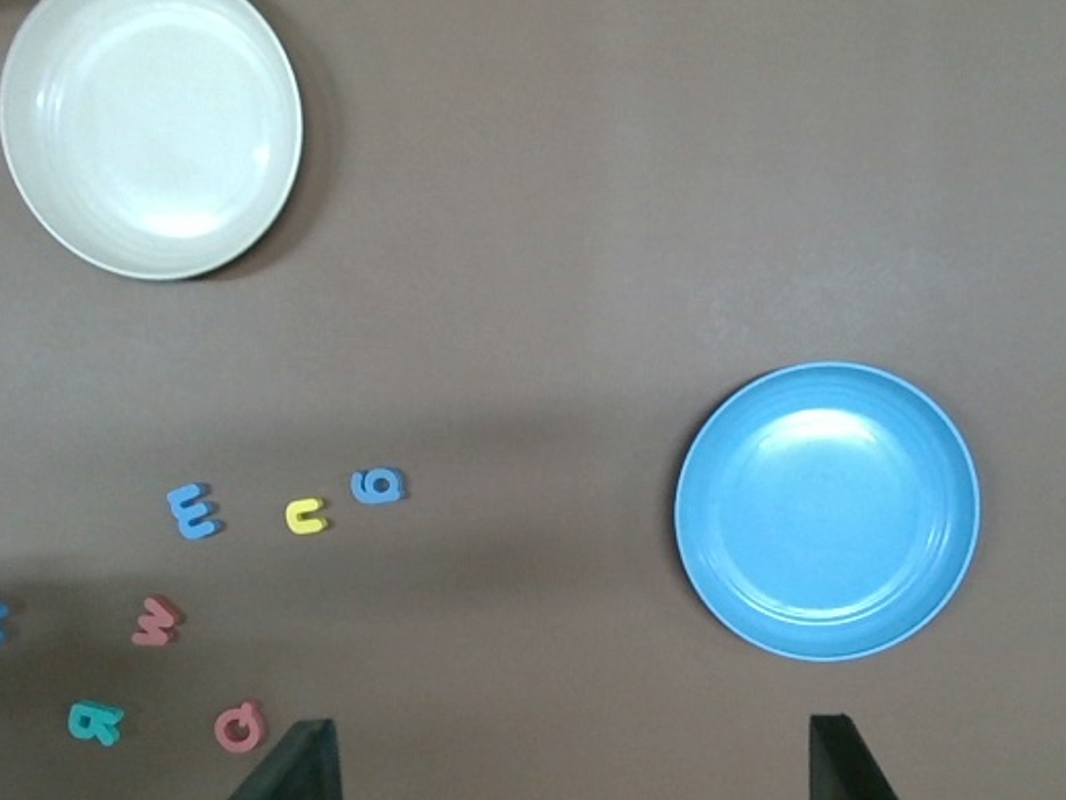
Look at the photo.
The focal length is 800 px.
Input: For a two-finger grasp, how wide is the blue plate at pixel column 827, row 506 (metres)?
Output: 0.196
